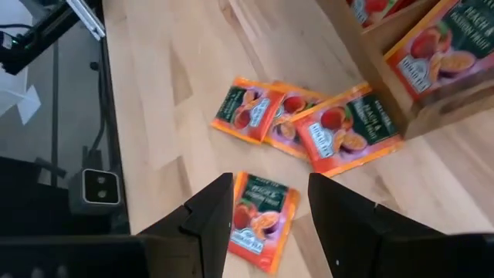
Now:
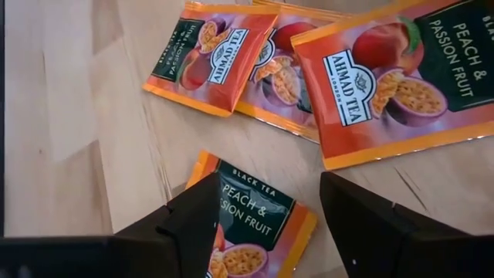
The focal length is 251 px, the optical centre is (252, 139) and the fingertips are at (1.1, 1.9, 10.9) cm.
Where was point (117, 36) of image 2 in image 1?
[189, 96]
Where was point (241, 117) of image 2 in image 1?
[265, 145]
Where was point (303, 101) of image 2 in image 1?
[296, 138]
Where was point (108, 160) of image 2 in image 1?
[189, 167]
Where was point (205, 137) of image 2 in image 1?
[247, 155]
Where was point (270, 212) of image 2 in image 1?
[277, 195]
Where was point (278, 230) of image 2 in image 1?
[281, 202]
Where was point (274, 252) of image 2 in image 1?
[282, 213]
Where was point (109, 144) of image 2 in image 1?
[189, 157]
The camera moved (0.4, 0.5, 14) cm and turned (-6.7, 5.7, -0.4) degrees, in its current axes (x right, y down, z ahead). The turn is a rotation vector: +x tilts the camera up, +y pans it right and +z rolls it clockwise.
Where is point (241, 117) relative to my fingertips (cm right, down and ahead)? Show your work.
In image 1: (265, 145)
Lens distortion: small
With the camera's turn undone = (265, 145) rotated by (6.7, -5.7, 0.4) degrees = (240, 116)
Disparity in x = 240 - 241 = -1 px, too small to triangulate
Estimated depth: about 11.2 cm
Right of the camera = (x - centre x) * depth / focal length = (241 - 252) * 11.2 / 251 = -0.5 cm
Down from the camera = (y - centre y) * depth / focal length = (117 - 139) * 11.2 / 251 = -1.0 cm
From the fingertips = (right, down, depth) - fingertips = (-0.5, -1.0, 11.2) - (1.1, 1.9, 10.9) = (-1.6, -2.9, 0.3) cm
Would closing now pinch that exact spot? no
